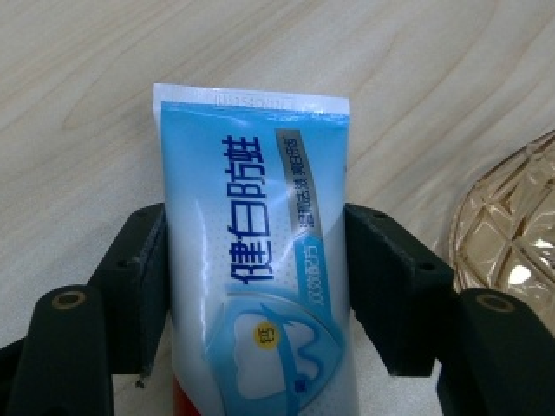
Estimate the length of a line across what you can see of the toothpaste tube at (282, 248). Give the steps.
True size ≈ 3.9 cm
Edge pixels: (171, 252), (344, 246)
Size in pixels = √((344 - 171)² + (252 - 246)²) = 173 px
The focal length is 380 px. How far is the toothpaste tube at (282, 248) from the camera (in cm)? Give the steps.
Depth = focal length × true size / size in pixels = 380 × 3.9 / 173 = 8.6 cm
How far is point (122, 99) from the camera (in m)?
0.123
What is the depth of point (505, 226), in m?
0.087
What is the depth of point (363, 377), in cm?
10.3
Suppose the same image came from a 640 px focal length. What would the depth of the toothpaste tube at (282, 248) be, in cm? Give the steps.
Depth = focal length × true size / size in pixels = 640 × 3.9 / 173 = 14.4 cm
